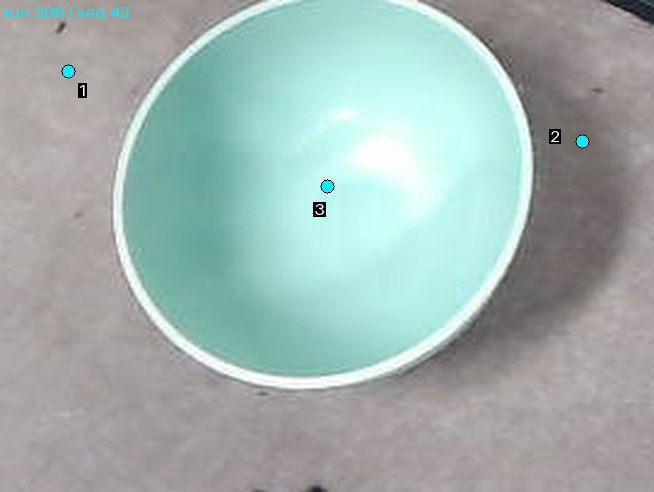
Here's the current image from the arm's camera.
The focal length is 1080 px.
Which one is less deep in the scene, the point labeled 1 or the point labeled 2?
The point labeled 2
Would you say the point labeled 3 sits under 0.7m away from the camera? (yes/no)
Yes
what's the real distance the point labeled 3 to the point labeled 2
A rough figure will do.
0.08m
